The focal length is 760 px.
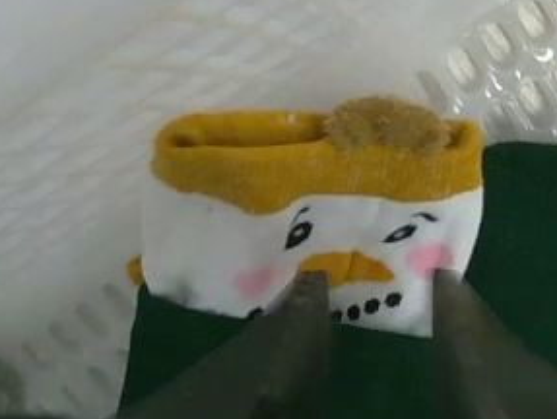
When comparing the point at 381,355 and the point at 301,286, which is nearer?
the point at 301,286

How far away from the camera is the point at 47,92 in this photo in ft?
0.30

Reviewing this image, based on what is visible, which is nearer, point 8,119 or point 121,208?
point 8,119

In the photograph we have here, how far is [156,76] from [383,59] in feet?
0.25

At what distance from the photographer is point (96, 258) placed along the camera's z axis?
0.20m

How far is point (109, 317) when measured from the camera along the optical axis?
20.2 cm

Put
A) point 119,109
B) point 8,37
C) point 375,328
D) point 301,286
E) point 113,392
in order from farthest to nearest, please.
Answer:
point 113,392 > point 375,328 > point 301,286 > point 119,109 > point 8,37

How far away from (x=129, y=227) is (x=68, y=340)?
3.9 cm

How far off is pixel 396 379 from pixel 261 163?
0.06 m

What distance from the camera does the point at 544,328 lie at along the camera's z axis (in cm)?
16.7

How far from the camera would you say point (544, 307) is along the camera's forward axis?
167 millimetres

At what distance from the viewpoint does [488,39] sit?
167 mm

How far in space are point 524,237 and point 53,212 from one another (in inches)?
3.93

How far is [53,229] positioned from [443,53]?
9.3cm

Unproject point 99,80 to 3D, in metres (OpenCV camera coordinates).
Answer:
(-0.022, -0.016, 0.098)

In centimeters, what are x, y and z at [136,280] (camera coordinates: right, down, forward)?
(-3.4, 1.7, 19.3)

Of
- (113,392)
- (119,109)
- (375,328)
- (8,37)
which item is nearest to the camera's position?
(8,37)

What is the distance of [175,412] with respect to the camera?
0.274 ft

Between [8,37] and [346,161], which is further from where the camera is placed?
[346,161]

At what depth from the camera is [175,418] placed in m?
0.08

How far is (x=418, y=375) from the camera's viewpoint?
0.16 m

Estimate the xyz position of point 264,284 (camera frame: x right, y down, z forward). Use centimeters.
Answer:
(-0.2, 1.5, 15.4)

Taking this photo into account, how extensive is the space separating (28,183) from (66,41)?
4.8 cm
